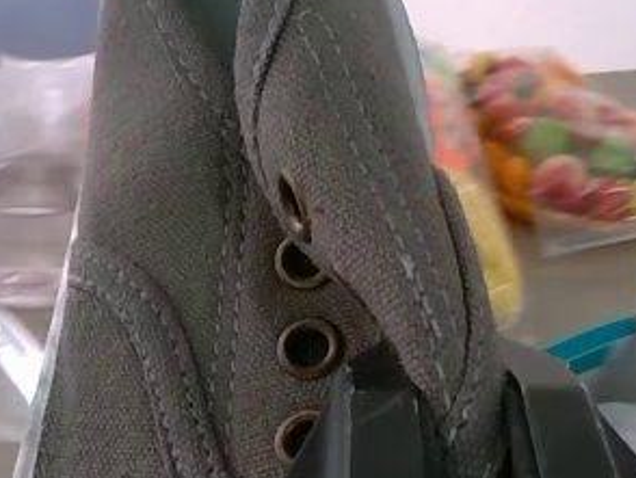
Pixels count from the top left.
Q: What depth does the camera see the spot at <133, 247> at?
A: I'd estimate 11.6 centimetres.
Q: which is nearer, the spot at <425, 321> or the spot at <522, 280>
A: The spot at <425, 321> is the nearer one.
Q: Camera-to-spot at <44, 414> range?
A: Somewhere near 11.1 centimetres.
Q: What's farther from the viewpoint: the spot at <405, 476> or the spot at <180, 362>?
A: Probably the spot at <180, 362>.
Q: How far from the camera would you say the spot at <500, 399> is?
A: I'd estimate 7.9 centimetres.
